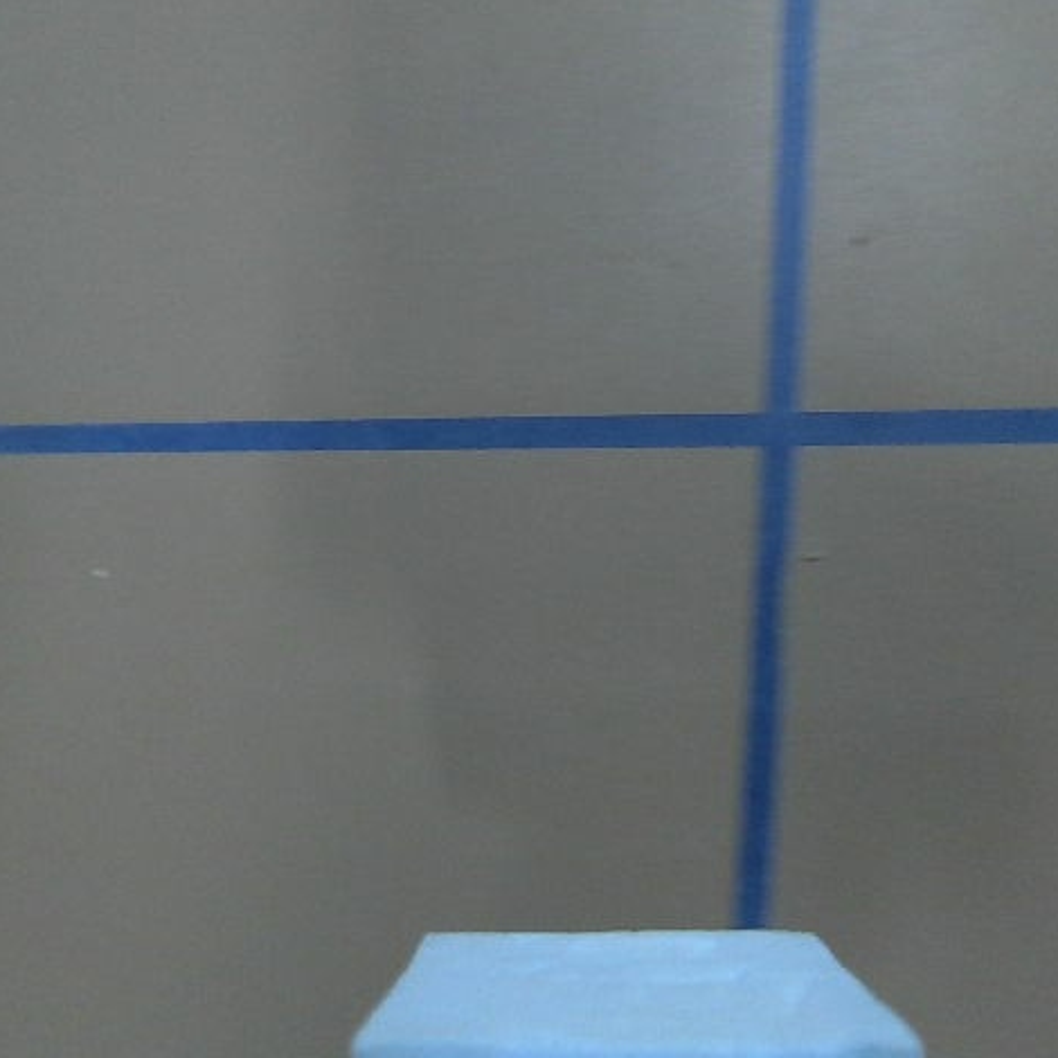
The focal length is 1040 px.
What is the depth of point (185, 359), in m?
0.345
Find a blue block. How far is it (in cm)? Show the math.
Location: (638, 991)
Opposite edges: (388, 994), (872, 994)
Size in pixels = 872 - 388 = 484 px
True size ≈ 6.2 cm
Depth = focal length * true size / size in pixels = 1040 * 6.2 / 484 = 13.3 cm
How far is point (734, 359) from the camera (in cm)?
31.5
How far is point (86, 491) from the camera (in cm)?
34.6
